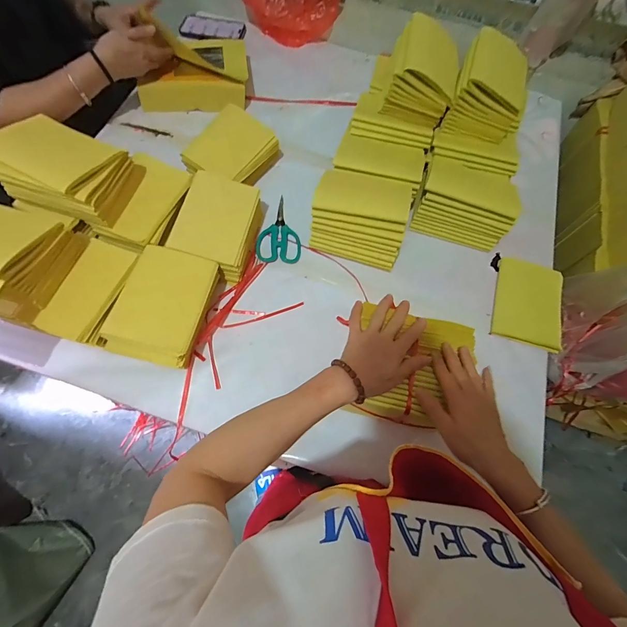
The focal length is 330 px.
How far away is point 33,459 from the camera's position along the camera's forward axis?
128.5 centimetres

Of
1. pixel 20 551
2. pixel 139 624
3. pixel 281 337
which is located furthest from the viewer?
pixel 20 551

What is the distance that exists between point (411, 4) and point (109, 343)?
1.07 m

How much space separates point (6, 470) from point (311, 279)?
1506 millimetres

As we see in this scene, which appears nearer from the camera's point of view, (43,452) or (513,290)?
(513,290)

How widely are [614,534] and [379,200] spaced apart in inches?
66.31

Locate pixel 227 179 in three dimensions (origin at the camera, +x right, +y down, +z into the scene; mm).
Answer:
(-155, -243, 599)

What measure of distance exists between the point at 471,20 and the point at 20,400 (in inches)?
79.14

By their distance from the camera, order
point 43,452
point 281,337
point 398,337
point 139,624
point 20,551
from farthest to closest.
point 43,452 > point 20,551 > point 281,337 > point 398,337 > point 139,624

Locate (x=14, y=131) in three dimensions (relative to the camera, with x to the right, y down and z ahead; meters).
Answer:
(-0.462, -0.281, 0.512)

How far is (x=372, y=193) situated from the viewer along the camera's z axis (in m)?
0.57

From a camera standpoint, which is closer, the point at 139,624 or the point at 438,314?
the point at 139,624

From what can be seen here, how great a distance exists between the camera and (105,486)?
127.4 cm

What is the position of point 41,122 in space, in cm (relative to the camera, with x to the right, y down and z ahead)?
(-43.4, -30.4, 52.9)

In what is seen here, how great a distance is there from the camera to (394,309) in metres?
0.47

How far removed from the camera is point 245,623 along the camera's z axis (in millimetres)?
168

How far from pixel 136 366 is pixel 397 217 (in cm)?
48.1

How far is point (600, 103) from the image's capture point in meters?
0.79

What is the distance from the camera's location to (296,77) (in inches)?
37.55

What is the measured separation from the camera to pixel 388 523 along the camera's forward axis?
0.789 feet

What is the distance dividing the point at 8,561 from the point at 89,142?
4.413 feet

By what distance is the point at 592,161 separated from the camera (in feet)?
2.50

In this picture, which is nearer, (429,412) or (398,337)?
(429,412)
